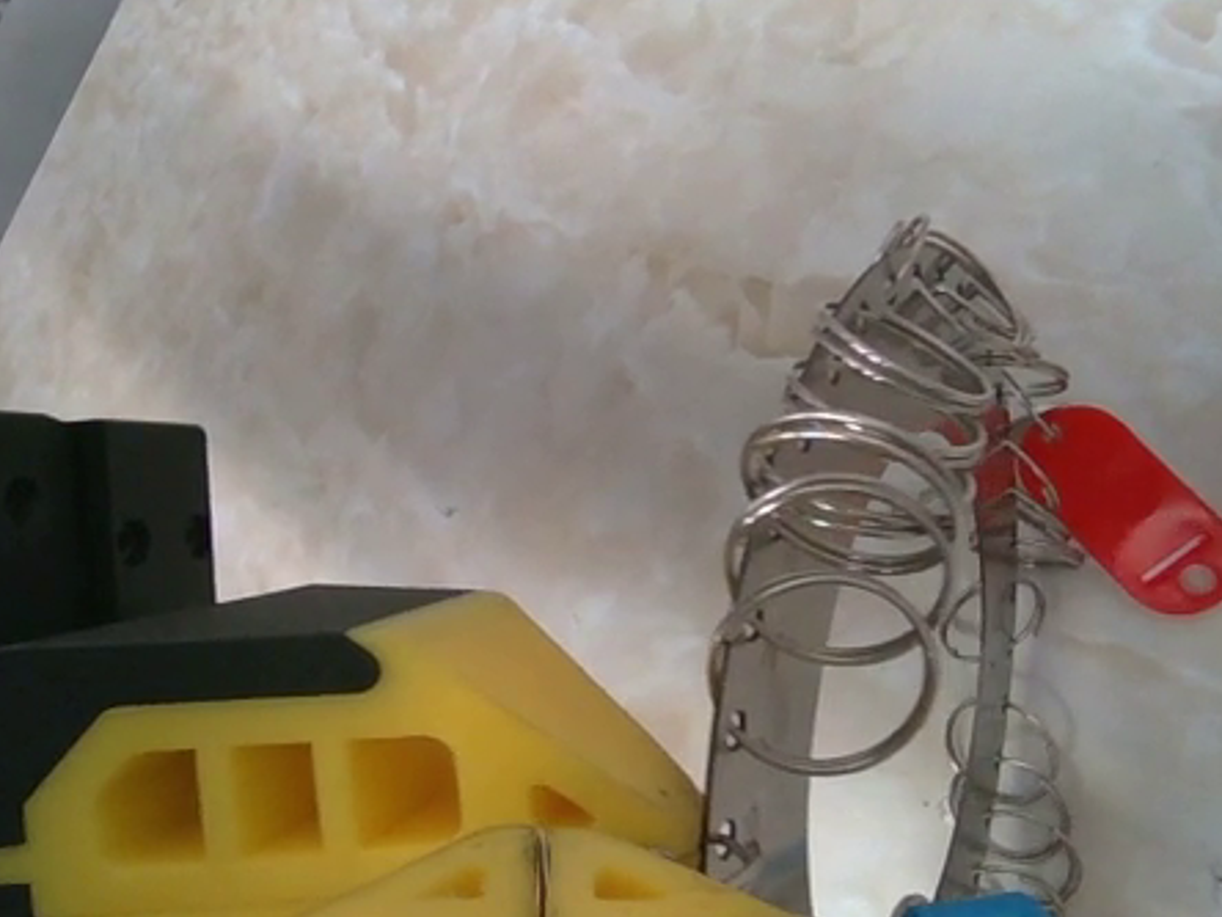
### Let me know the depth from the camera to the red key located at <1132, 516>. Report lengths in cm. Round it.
Estimated at 21cm.

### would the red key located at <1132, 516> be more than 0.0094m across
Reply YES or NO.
YES

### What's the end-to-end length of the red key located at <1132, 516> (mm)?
I make the red key located at <1132, 516> about 46mm.

